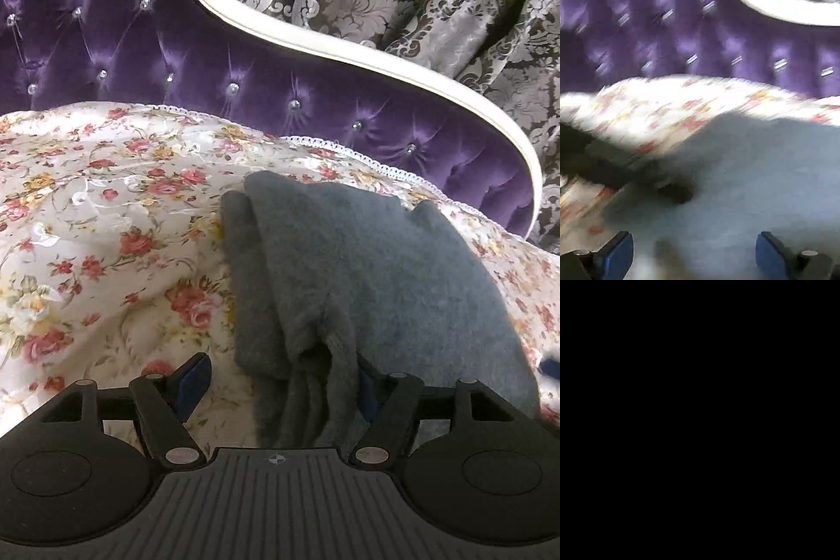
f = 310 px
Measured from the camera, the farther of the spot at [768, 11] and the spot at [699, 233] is the spot at [768, 11].
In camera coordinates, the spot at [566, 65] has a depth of 25 inches.
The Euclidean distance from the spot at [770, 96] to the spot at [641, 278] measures 14 inches.
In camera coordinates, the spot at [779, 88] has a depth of 22 inches.
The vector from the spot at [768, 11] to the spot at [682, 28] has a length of 7 inches.
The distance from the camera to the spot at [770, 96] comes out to 19 inches.
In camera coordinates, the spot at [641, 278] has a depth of 7 inches.
